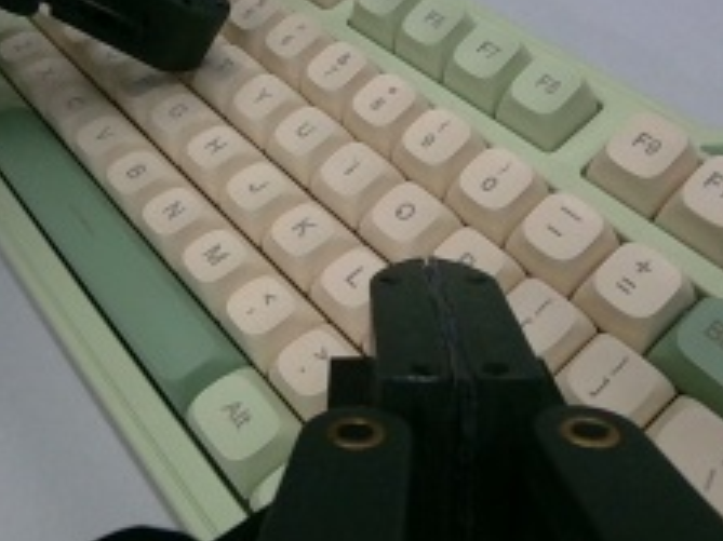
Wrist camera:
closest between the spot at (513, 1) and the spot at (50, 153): spot at (50, 153)
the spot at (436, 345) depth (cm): 7.7
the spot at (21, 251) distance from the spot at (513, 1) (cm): 17.6
